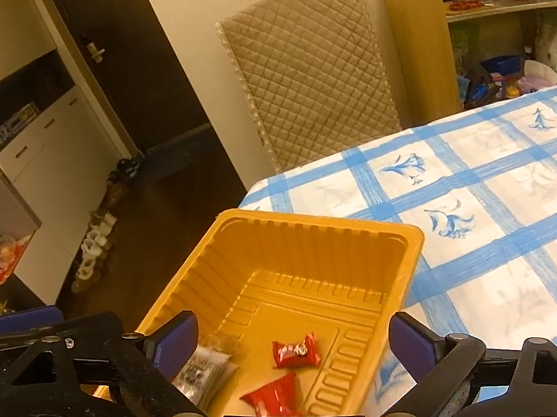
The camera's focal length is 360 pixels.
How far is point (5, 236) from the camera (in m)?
1.637
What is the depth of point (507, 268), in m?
0.293
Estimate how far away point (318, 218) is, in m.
0.330
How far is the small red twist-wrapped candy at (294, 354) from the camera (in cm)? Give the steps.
Physical size ≈ 3.8 cm
Opposite edges: (274, 359), (317, 349)
Size in the image = √((317 - 274)² + (359 - 349)²) = 44 px
Distance from the camera = focal length · physical size / size in the image = 360 · 3.8 / 44 = 31.1 cm
